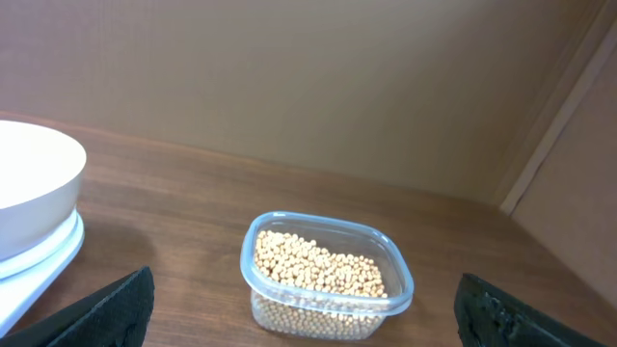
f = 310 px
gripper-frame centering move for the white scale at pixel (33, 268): 0.230 metres left, then 0.110 metres down
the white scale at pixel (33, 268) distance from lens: 0.261 metres
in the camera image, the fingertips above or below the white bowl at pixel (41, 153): below
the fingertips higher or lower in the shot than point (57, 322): higher
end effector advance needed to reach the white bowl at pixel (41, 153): 0.228 metres
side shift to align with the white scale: 0.230 metres left
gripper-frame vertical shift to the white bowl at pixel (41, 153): 0.045 metres down
